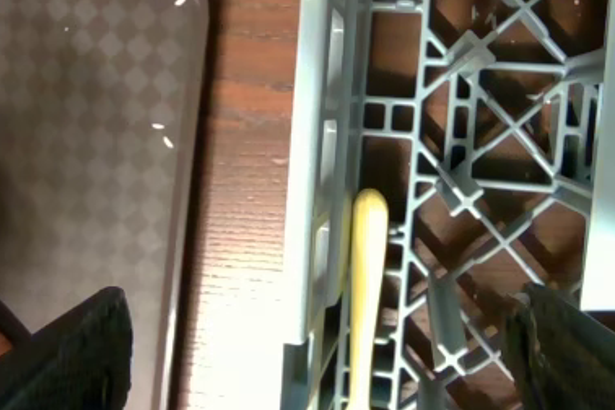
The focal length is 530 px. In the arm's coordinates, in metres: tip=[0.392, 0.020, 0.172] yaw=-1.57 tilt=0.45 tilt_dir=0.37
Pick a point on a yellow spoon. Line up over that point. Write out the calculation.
Yellow spoon: at (370, 205)
Where the gripper would land: (369, 212)
Error right in the image: about 0.000 m
Error up in the image: about 0.003 m
Image right, in the arm's axes = (cos(yaw), sin(yaw)) = (cos(-1.57), sin(-1.57)) = (0.001, -1.000)
Image up, in the arm's axes = (-sin(yaw), cos(yaw)) = (1.000, 0.001)
Move = error right * image right + error up * image up = 0.000 * (0.001, -1.000) + 0.003 * (1.000, 0.001) = (0.003, 0.000) m
Goal = tip + move = (0.392, 0.020) + (0.003, 0.000) = (0.395, 0.020) m
Distance to move = sqrt(0.003^2 + 0.000^2) = 0.003 m
Lined up before moving (within 0.02 m)? 0.003 < 0.02, so yes
